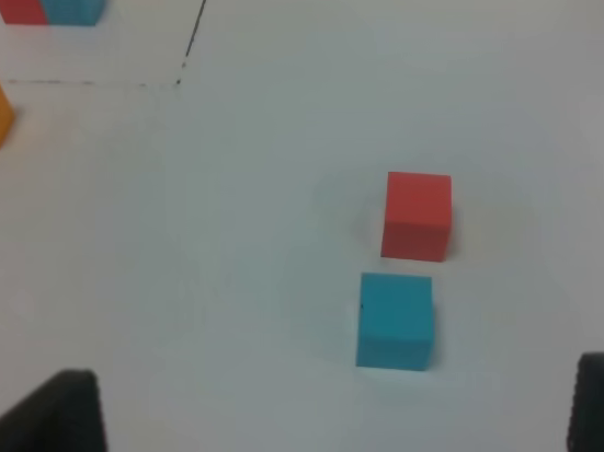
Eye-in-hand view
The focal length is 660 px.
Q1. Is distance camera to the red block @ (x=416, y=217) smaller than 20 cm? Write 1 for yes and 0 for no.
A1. 0

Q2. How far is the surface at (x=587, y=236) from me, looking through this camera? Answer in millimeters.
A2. 423 mm

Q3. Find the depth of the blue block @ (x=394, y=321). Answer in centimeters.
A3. 34.8 cm

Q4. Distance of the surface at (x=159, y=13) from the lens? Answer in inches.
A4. 23.4 in

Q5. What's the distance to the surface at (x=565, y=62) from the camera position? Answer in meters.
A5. 0.538 m

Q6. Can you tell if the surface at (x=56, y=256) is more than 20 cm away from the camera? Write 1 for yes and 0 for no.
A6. 1

